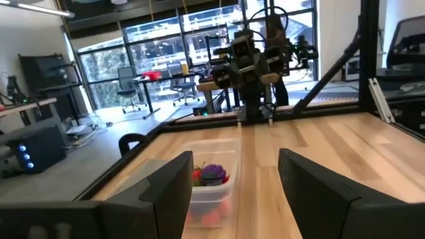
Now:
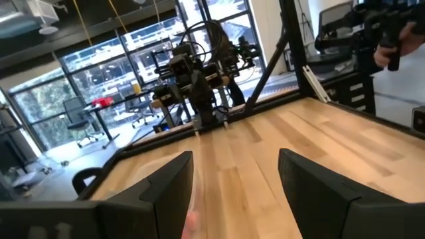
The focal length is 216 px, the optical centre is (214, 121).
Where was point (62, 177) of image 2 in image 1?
[105, 135]
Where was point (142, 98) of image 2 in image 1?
[187, 79]
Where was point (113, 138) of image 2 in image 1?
[153, 111]
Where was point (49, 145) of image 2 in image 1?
[99, 105]
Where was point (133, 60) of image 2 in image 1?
[186, 41]
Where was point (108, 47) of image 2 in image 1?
[166, 25]
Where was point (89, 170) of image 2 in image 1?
[133, 135]
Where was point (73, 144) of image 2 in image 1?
[119, 108]
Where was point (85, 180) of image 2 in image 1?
[129, 143]
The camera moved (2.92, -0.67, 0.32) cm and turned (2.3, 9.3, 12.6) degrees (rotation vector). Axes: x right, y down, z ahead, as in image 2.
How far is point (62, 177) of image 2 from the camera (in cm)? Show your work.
Match in image 1: (105, 135)
Lens distortion: small
Without the rotation = (105, 135) rotated by (-2.3, -9.3, -12.6) degrees = (64, 176)
Parallax in x = 64 - 62 = 2 px, too small to triangulate
Depth by eye: about 337.4 cm
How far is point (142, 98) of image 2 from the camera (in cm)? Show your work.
Match in image 1: (187, 79)
Lens distortion: small
Without the rotation = (187, 79) rotated by (-2.3, -9.3, -12.6) degrees = (143, 97)
Parallax in x = 143 - 142 = 1 px, too small to triangulate
Depth by eye: about 427.1 cm
